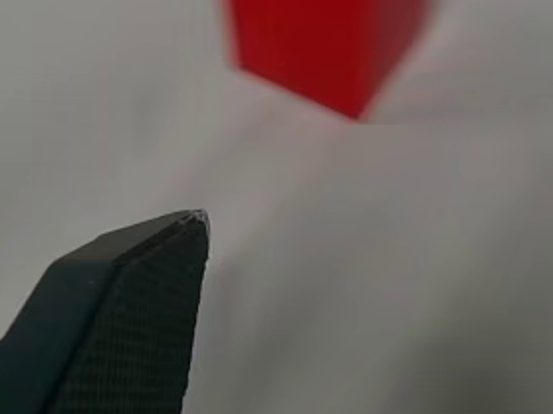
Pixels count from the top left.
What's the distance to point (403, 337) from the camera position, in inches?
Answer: 4.8 in
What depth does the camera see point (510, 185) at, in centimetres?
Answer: 13.6 cm
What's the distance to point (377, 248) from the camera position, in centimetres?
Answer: 13.3 cm
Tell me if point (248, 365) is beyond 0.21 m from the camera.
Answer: Nope
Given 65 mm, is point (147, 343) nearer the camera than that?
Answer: Nope
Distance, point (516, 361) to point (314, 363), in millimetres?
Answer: 31 mm
